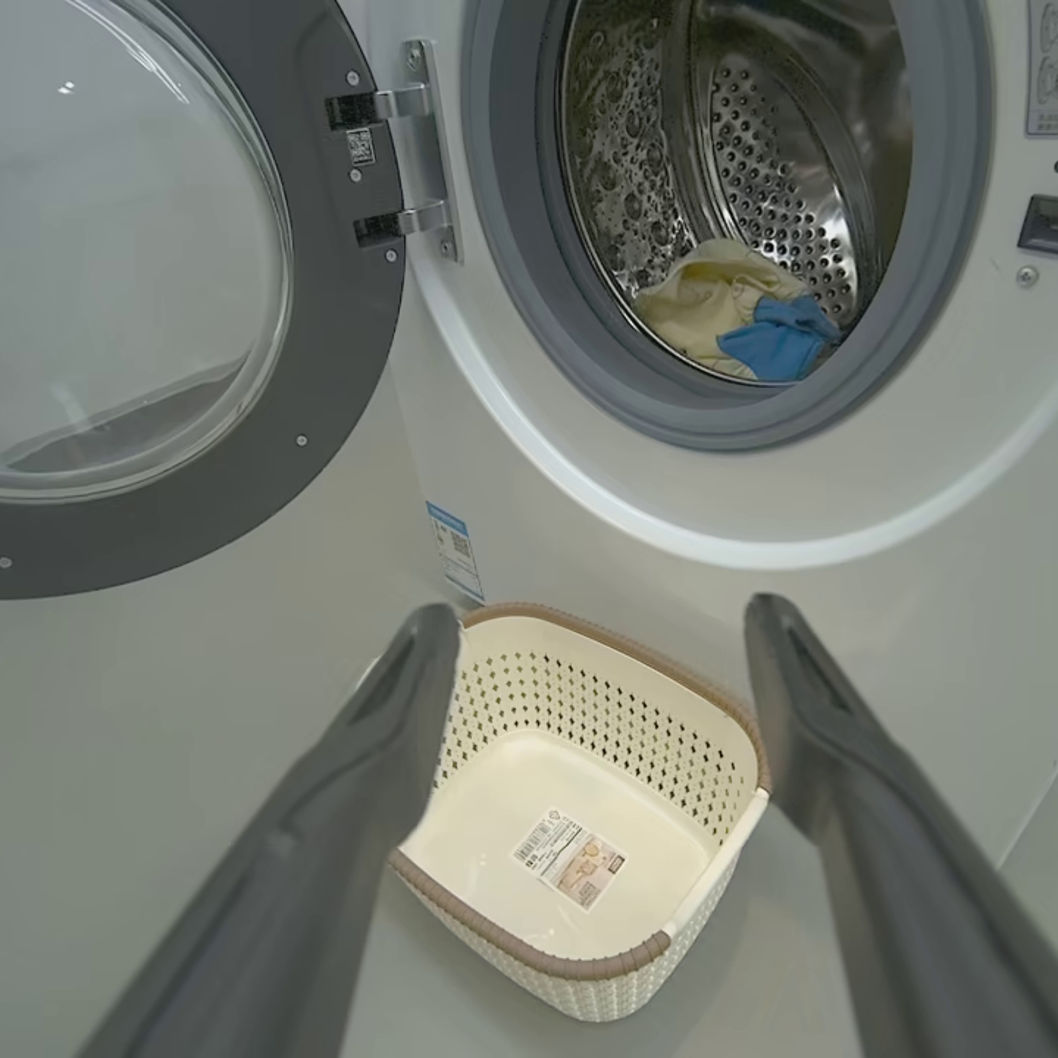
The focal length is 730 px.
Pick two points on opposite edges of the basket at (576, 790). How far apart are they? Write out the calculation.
Physical span ≈ 23.7 cm
Opposite edges: (491, 961), (647, 650)
Span in pixels = √((647 - 491)² + (961 - 650)²) = 348 px
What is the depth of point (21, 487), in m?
0.372
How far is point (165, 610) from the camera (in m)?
0.850
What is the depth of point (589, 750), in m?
0.644
